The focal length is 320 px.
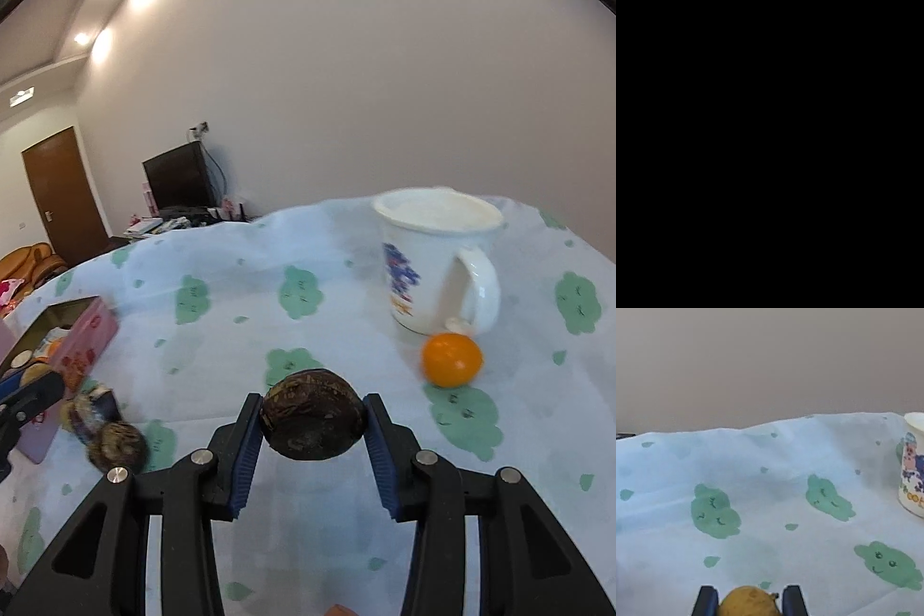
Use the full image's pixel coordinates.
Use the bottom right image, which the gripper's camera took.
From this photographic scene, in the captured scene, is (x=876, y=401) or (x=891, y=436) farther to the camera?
(x=876, y=401)

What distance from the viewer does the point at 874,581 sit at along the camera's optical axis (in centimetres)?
22.7

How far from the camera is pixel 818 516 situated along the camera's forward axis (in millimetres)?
309

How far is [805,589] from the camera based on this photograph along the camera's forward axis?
220mm

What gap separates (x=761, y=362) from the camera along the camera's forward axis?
4.173 feet

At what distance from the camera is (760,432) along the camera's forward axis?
14.31 inches

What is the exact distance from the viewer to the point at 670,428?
4.793 feet

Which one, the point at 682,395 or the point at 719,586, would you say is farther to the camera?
the point at 682,395

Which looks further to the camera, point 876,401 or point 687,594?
point 876,401

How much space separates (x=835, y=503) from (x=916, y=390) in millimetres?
1070

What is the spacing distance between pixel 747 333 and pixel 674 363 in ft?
1.184

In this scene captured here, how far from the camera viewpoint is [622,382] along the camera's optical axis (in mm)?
1410

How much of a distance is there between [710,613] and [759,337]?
127.0 cm

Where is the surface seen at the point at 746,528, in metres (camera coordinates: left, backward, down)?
(0.021, -0.286, 0.061)

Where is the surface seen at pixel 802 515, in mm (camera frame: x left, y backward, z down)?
(-32, -310, 53)

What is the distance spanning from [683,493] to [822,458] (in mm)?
160

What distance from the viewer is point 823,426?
38.8cm
